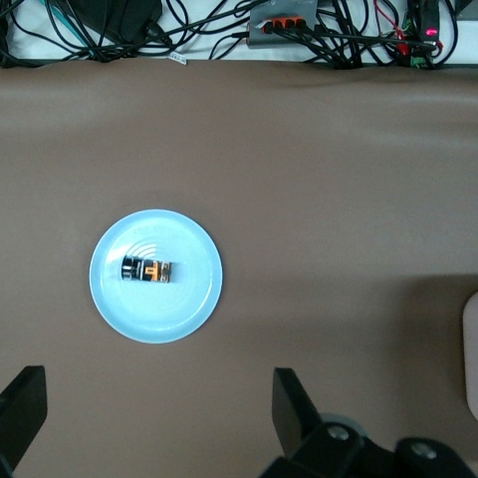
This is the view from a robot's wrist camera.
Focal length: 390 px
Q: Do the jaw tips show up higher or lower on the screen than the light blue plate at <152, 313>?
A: lower
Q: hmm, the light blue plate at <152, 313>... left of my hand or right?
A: left
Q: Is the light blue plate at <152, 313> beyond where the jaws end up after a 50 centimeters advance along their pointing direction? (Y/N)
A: N
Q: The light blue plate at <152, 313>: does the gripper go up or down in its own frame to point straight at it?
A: down
